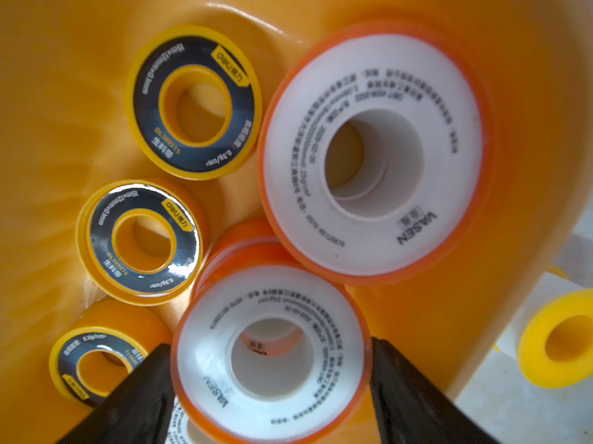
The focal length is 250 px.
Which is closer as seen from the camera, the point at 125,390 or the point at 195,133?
the point at 125,390

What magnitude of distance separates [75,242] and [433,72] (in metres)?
0.150

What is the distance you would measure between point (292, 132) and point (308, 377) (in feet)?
0.271

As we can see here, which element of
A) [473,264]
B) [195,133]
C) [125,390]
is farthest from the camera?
[195,133]

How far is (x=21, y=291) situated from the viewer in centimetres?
9.4

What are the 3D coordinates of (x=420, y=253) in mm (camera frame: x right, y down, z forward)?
(42, 10, 90)

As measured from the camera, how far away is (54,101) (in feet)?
0.261

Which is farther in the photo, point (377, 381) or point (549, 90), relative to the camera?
point (377, 381)

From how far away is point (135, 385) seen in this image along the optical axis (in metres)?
0.070

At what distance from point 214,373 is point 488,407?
0.653 feet

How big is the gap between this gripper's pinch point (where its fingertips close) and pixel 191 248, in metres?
0.058

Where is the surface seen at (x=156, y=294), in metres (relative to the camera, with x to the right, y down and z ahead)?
(-0.069, 0.033, 0.117)

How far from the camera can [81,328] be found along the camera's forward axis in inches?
4.44

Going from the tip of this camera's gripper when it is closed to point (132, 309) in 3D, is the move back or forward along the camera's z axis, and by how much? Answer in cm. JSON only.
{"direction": "forward", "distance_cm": 3.1}

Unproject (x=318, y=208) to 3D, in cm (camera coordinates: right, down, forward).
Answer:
(0.7, -0.4, 8.4)

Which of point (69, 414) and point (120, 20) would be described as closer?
point (120, 20)

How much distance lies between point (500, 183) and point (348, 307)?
0.061 meters

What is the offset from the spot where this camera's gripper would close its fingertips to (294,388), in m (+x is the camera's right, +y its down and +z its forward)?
(0.007, 0.011, 0.000)

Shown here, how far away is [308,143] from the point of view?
3.07 inches

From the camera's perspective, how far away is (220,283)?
0.082 m

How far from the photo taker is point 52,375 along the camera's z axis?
11.7cm

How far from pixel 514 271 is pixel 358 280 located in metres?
0.044

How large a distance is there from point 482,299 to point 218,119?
11.9cm

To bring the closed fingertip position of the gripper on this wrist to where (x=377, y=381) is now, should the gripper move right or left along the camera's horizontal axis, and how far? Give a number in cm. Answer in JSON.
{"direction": "right", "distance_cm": 3.8}

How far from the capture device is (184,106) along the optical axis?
10.6 cm

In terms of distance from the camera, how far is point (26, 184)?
0.263 ft

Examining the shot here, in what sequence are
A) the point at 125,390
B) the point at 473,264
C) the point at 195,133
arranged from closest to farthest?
the point at 125,390 → the point at 473,264 → the point at 195,133
